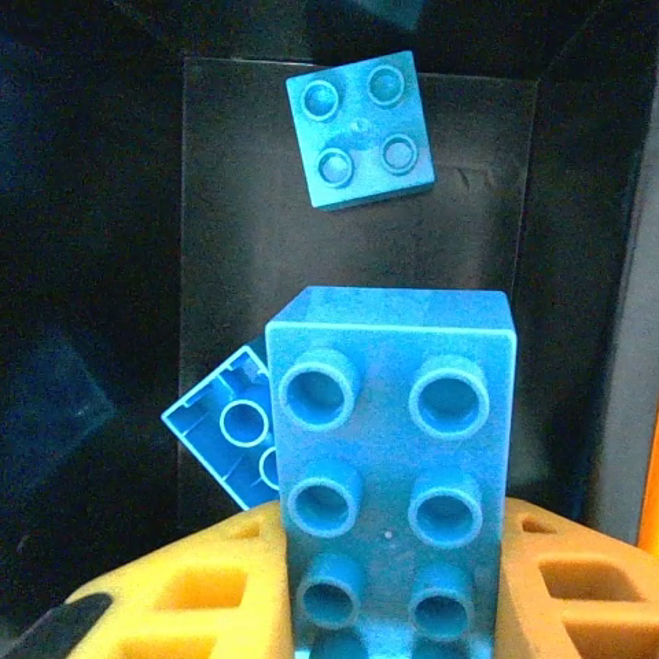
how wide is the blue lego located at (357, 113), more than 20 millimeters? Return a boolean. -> true
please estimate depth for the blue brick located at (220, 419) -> 137 millimeters
